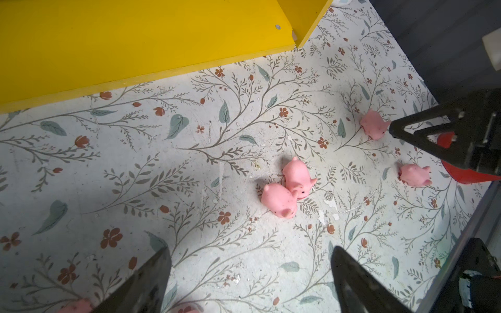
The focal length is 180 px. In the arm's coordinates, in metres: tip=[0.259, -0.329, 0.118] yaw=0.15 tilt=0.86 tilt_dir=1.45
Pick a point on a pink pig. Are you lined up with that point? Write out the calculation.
Pink pig: at (298, 180)
Going straight down, the gripper lands at: (219, 242)
Gap right in the image ≈ 0.087 m
Gap up in the image ≈ 0.062 m
Image right, in the arm's axes = (cos(yaw), sin(yaw)) = (cos(0.15), sin(0.15)) = (0.989, 0.149)
Image up, in the arm's axes = (-sin(yaw), cos(yaw)) = (-0.149, 0.989)
Move = gap right * image right + gap up * image up = 0.087 * (0.989, 0.149) + 0.062 * (-0.149, 0.989) = (0.077, 0.074) m
Target = tip + move = (0.259, -0.329) + (0.077, 0.074) = (0.336, -0.255) m
Distance to move = sqrt(0.077^2 + 0.074^2) = 0.107 m
Lined up (within 0.02 m)? 0.107 >= 0.02, so no
